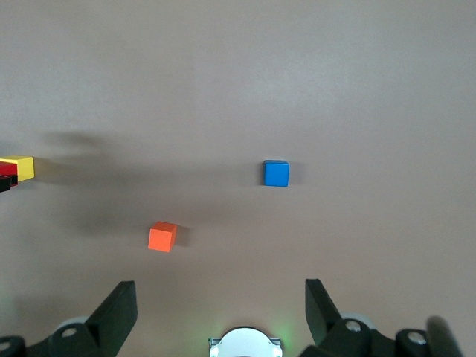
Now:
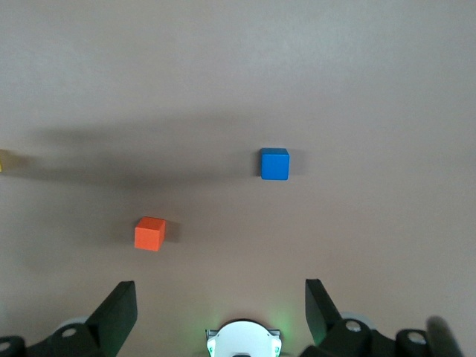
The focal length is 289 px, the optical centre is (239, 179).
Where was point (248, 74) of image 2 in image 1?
[254, 96]
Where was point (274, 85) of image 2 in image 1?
[276, 106]
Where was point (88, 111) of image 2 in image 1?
[116, 125]
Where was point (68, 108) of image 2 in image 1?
[99, 122]
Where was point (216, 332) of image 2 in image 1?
[219, 340]
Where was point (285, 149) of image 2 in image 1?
[285, 161]
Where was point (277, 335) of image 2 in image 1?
[278, 345]
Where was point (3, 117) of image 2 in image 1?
[43, 130]
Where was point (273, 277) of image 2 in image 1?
[274, 283]
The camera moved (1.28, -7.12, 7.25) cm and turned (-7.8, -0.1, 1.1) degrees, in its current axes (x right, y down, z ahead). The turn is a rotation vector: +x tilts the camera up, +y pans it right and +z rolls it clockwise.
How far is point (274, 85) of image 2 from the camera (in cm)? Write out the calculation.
Match in image 1: (276, 106)
Lens distortion: small
Without the rotation = (276, 106) rotated by (7.8, 0.1, -1.1) degrees = (276, 62)
Shift in y = 62 - 85 = -23 px
Pixels from centre = 62 - 179 = -117 px
Depth = (focal length × move down - pixels from centre × move ahead) / shift = (289 × (-7.12) - (-117) × 7.25) / (-23) = (-2057.68 - (-848.25)) / (-23) = -1209.43 / (-23) = 52.6 cm
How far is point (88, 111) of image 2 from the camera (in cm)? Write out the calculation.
Match in image 1: (116, 125)
Lens distortion: small
Without the rotation = (116, 125) rotated by (7.8, 0.1, -1.1) degrees = (111, 86)
Shift in y = 86 - 111 = -25 px
Pixels from centre = 86 - 179 = -93 px
Depth = (focal length × move down - pixels from centre × move ahead) / shift = (289 × (-7.12) - (-93) × 7.25) / (-25) = (-2057.68 - (-674.25)) / (-25) = -1383.43 / (-25) = 55.3 cm
